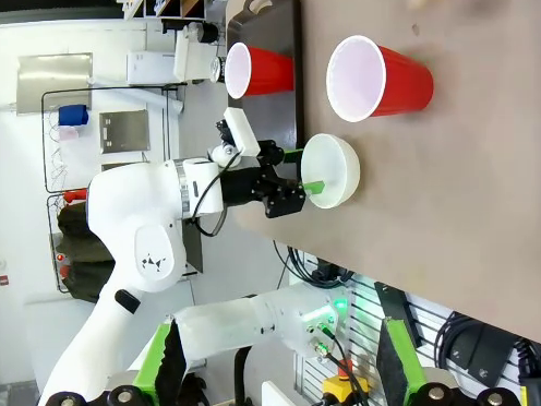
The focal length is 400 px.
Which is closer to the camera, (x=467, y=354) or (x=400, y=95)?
(x=400, y=95)

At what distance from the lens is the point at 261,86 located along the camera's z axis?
0.639 m

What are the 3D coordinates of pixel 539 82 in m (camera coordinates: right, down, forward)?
(0.272, -0.126, 0.325)

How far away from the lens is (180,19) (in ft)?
10.676

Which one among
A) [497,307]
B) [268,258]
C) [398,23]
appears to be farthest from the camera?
[268,258]

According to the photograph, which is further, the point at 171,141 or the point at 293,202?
the point at 171,141

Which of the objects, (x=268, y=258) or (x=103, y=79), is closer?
(x=268, y=258)

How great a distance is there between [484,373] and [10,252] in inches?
170.52

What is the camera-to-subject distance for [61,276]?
3730 millimetres

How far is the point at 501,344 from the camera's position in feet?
1.689

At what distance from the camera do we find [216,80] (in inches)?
119.28

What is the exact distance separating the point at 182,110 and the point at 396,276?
3633 mm

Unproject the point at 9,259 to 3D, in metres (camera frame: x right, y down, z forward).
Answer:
(-2.780, 0.567, 3.552)

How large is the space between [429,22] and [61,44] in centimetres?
412.2

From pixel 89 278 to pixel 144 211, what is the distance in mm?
3453

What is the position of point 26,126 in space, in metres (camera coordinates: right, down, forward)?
(-2.484, -0.808, 3.472)

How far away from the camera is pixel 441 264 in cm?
46.5

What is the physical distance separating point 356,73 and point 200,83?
315.5 centimetres

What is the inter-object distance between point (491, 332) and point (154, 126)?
3.855 metres

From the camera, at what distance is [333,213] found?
2.150ft

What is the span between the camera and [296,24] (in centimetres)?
64.7

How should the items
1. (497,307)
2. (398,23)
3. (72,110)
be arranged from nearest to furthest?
(497,307) < (398,23) < (72,110)

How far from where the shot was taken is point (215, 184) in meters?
0.522
